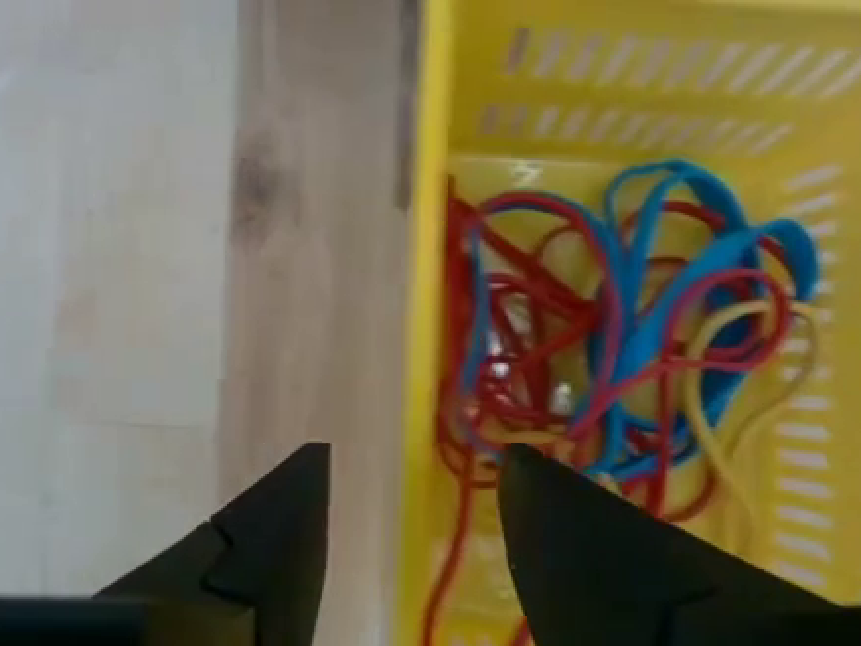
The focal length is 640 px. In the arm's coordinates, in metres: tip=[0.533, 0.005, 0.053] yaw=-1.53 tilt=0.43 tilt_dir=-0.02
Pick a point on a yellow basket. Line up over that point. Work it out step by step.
Yellow basket: pixel (816, 99)
Going straight down, the gripper lands at: (417, 467)
Gap right in the image ≈ 0.091 m
Gap up in the image ≈ 0.078 m
Image right, in the arm's axes = (cos(yaw), sin(yaw)) = (cos(-1.53), sin(-1.53)) = (0.041, -0.999)
Image up, in the arm's axes = (-sin(yaw), cos(yaw)) = (0.999, 0.041)
Move = gap right * image right + gap up * image up = 0.091 * (0.041, -0.999) + 0.078 * (0.999, 0.041) = (0.082, -0.088) m
Goal = tip + move = (0.533, 0.005) + (0.082, -0.088) = (0.615, -0.083) m
Length of the move = sqrt(0.082^2 + (-0.088)^2) = 0.120 m
Lined up before moving (within 0.02 m)? 0.120 >= 0.02, so no
